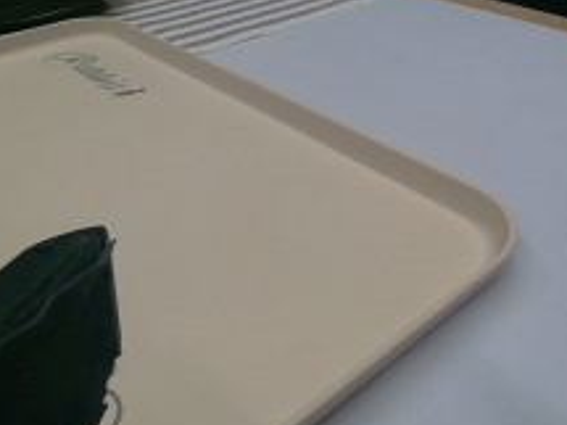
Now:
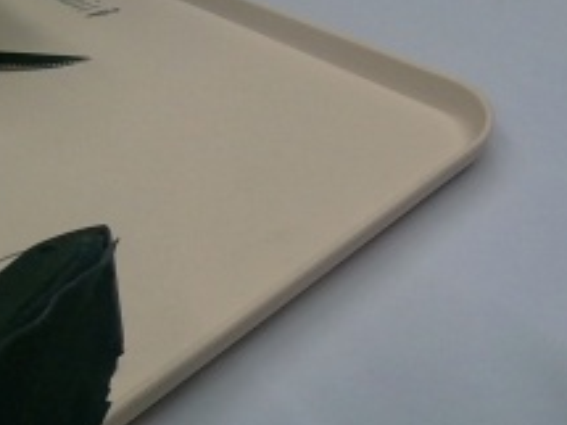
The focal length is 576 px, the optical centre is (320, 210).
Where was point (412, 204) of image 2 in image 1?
[439, 319]
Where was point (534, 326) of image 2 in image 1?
out of view
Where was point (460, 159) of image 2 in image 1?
[486, 274]
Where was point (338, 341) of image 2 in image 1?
out of view
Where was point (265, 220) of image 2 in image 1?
[290, 327]
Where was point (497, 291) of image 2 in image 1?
[526, 419]
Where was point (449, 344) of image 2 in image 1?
out of view
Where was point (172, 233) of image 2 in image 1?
[197, 337]
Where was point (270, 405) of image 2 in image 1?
out of view
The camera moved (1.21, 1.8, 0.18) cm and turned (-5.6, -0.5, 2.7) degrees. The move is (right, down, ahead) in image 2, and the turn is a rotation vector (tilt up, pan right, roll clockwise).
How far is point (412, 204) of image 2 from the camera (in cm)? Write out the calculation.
Match in image 1: (439, 319)
Lens distortion: small
Corrected for the turn = (439, 319) rotated by (5.6, 0.5, -2.7) degrees = (446, 256)
Shift in y = 256 - 204 = 52 px
Pixels from centre = 256 - 210 = 46 px
Depth = (focal length × move down - pixels from centre × move ahead) / shift = (576 × 1.8 - 46 × 0.18) / 52 = (1036.8 - 8.28) / 52 = 1028.52 / 52 = 19.8 cm
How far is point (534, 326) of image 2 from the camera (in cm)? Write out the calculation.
Match in image 1: out of view, so can't triangulate
Estimated depth ≈ 16.4 cm
